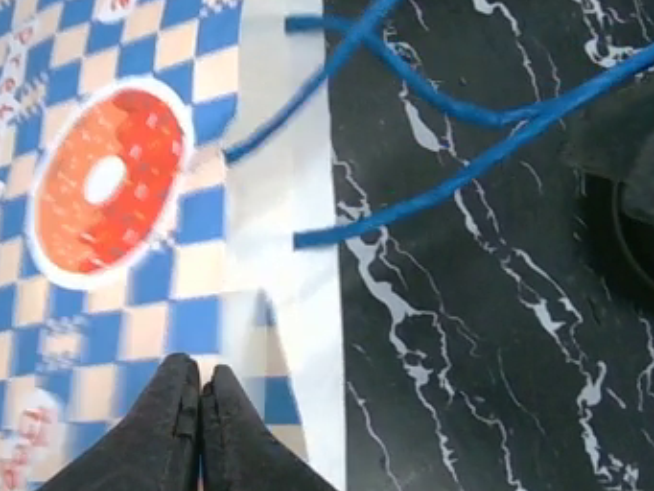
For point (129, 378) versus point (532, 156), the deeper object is point (532, 156).
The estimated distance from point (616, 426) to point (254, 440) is 32 centimetres.
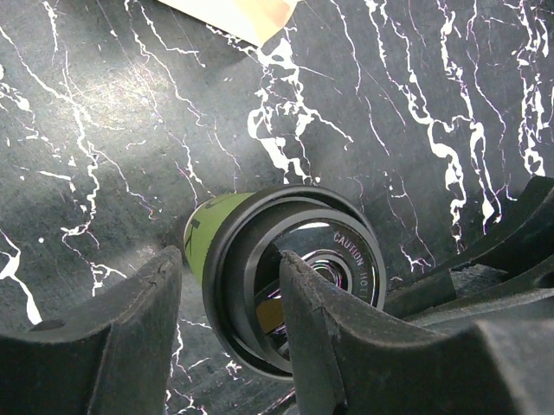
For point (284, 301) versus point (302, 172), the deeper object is point (302, 172).
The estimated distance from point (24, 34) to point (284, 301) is 21 centimetres.
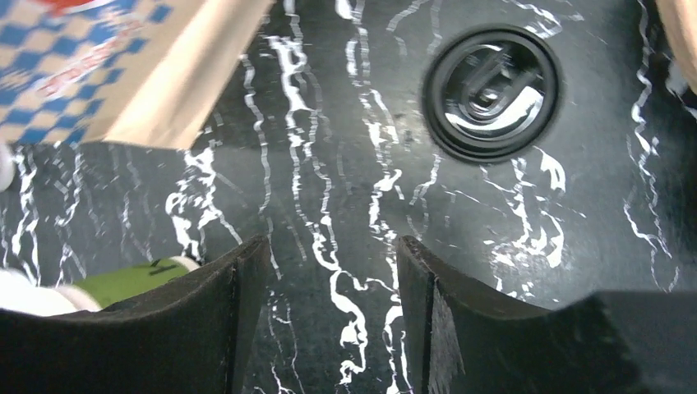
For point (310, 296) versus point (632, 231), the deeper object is point (310, 296).
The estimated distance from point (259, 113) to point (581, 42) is 24 centimetres.
